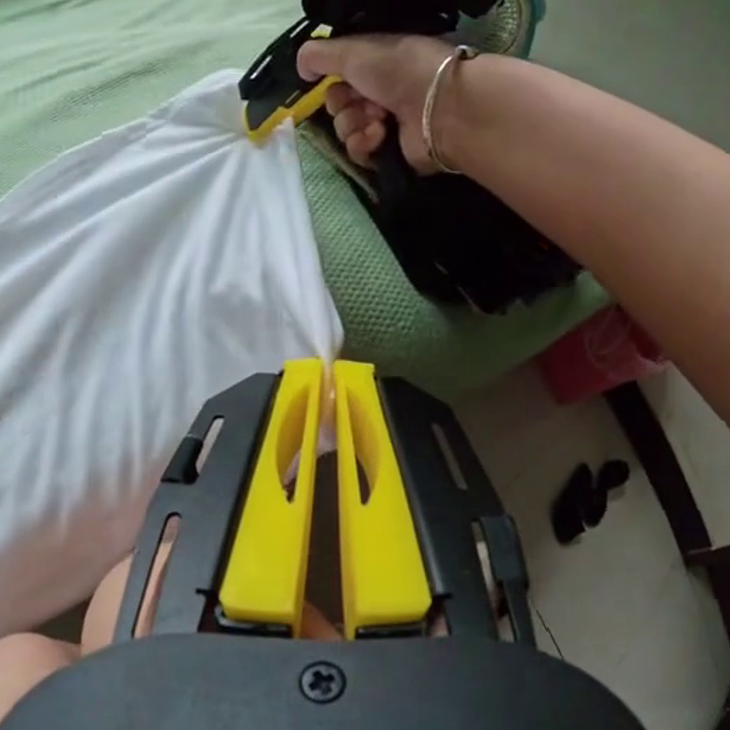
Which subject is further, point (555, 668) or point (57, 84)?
point (57, 84)

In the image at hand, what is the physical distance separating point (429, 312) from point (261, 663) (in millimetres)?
396

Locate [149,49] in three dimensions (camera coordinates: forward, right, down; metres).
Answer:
(0.483, -0.357, -0.555)

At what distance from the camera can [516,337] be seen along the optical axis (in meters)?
0.502

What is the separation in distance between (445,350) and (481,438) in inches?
27.18

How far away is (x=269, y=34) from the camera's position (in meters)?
0.613

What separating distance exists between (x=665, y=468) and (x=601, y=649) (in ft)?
2.244

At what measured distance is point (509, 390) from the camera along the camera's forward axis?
1143 mm

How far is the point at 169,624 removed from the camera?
0.052 meters

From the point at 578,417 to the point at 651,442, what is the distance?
33.9 centimetres

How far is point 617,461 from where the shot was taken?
115.4 centimetres

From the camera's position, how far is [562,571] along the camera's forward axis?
0.954 metres

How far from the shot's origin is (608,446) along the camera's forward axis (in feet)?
4.003

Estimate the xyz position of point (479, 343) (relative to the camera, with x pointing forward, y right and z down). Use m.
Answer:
(0.458, 0.138, -0.027)

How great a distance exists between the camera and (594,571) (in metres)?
0.993

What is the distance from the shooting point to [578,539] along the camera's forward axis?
1020 millimetres

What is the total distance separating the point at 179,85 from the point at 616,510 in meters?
1.592

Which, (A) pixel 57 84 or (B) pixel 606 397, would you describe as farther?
(B) pixel 606 397

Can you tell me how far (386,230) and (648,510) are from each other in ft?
4.753

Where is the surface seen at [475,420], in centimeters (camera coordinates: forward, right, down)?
(105.4, 30.8, 14.9)

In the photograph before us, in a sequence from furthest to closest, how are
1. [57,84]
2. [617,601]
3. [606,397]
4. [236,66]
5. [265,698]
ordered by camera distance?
[606,397], [617,601], [236,66], [57,84], [265,698]

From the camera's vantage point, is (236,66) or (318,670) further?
(236,66)

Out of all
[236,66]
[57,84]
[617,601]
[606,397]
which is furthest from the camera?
[606,397]
